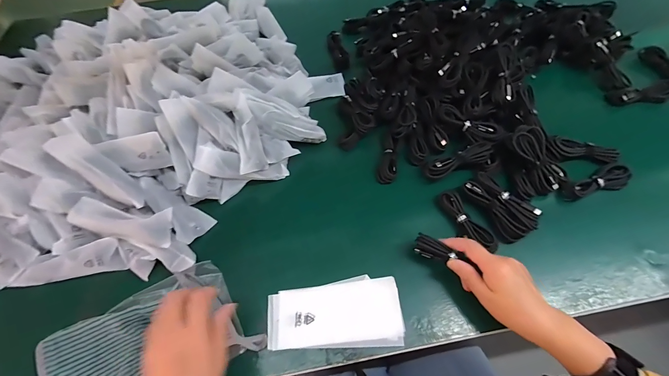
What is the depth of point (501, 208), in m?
0.428
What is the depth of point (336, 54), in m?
0.659
